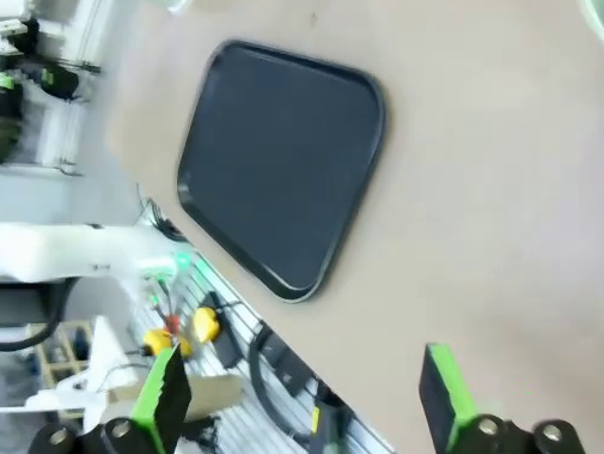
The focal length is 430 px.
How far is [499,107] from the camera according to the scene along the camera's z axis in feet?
1.070

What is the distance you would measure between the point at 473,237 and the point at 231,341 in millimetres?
571

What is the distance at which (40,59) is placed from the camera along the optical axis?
3.184 m

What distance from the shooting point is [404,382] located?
38.2cm

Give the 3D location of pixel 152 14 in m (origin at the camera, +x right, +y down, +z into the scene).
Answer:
(-0.311, -0.446, 0.801)

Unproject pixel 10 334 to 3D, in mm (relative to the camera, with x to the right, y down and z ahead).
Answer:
(-3389, 1233, 4139)

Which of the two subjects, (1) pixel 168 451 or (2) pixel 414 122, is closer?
(1) pixel 168 451

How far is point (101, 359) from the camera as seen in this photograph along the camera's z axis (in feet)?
3.837

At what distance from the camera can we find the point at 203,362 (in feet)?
2.893

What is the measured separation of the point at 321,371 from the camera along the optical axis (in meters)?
0.454

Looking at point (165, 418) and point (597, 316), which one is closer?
point (165, 418)

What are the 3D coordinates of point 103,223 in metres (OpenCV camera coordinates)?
(-1.594, -0.035, 3.246)

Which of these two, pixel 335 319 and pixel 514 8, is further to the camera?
pixel 335 319

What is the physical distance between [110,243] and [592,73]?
0.868 metres

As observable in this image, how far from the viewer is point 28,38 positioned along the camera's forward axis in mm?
2951

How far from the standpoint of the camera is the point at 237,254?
0.547 m

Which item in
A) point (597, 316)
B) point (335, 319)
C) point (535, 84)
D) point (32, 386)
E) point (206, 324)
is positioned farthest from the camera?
point (32, 386)

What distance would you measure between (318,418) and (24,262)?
0.579 m

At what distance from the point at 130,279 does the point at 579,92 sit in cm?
88.4

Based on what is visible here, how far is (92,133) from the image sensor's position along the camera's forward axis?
3.524 meters

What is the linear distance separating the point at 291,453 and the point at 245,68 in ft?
2.044

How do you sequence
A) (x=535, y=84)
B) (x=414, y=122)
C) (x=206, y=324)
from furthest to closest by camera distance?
1. (x=206, y=324)
2. (x=414, y=122)
3. (x=535, y=84)

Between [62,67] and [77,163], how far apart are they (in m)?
0.975
